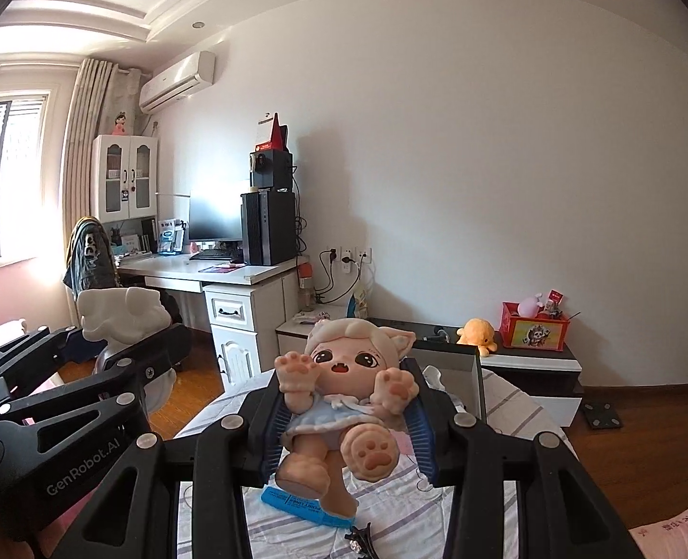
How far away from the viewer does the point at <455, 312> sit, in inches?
58 in

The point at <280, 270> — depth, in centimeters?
142 cm

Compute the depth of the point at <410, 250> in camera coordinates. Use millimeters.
1485 mm

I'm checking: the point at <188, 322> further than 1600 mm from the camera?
Yes

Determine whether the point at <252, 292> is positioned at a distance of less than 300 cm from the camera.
Yes

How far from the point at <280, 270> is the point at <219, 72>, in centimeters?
165 cm

